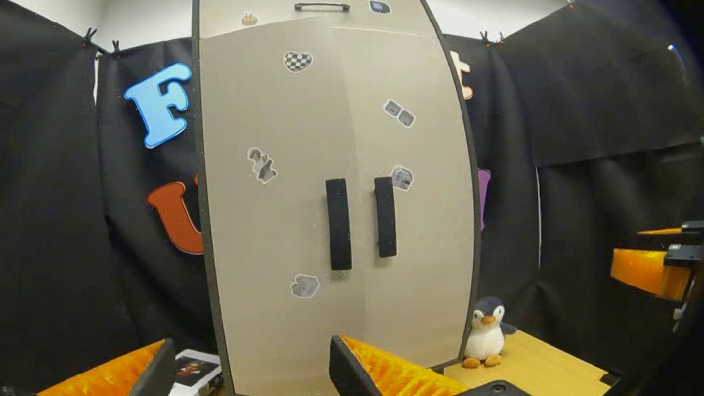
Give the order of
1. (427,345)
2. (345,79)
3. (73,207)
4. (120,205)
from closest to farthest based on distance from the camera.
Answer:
(345,79)
(427,345)
(73,207)
(120,205)

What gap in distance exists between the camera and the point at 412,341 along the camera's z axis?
532 mm

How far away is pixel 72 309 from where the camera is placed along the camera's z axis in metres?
0.589

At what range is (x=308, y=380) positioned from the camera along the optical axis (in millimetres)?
473

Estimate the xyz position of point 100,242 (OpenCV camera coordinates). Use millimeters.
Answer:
(-814, 174, 772)

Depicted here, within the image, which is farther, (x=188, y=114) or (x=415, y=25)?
(x=188, y=114)

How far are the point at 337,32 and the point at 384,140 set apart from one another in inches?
8.50

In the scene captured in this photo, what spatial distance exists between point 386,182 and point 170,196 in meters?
0.815

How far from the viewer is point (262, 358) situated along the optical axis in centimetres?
46.2

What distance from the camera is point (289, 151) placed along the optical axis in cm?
44.5

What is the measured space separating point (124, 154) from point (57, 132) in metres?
0.278

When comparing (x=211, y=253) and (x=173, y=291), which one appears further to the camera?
(x=173, y=291)

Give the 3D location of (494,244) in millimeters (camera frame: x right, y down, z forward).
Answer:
(586, 199, 1154)

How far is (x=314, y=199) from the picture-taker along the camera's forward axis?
0.447 meters

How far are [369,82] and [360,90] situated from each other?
0.083 ft

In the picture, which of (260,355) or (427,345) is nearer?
(260,355)

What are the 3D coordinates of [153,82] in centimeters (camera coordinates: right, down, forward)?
(-69.1, -50.1, 90.1)

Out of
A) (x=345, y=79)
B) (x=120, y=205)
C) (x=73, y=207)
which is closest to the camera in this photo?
(x=345, y=79)

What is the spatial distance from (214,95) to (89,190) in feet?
2.327

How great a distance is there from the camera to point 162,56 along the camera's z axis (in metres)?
0.916

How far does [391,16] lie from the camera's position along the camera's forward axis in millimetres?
576

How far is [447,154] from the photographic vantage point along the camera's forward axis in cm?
54.2

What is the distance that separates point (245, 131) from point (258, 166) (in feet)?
0.218
